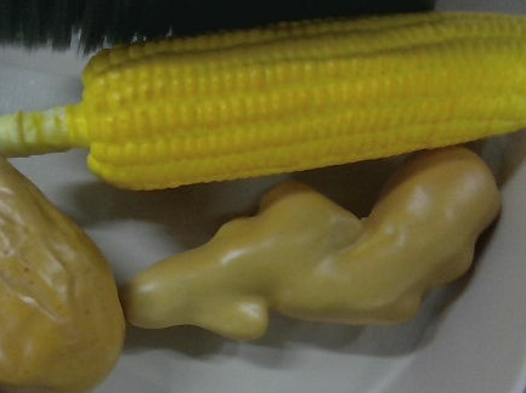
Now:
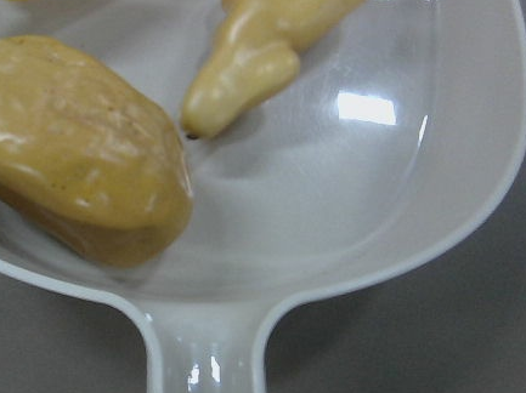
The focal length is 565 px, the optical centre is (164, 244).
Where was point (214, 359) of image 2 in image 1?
out of view
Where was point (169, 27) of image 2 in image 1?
hidden
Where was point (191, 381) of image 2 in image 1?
out of view
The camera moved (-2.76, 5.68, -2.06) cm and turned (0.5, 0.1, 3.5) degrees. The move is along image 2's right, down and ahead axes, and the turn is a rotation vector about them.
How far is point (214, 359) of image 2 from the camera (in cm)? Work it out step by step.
Same point in image 1: out of view, so can't triangulate
Depth ~ 14.7 cm
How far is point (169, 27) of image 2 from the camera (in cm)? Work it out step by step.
Same point in image 1: hidden, so can't triangulate
Depth ~ 23.2 cm
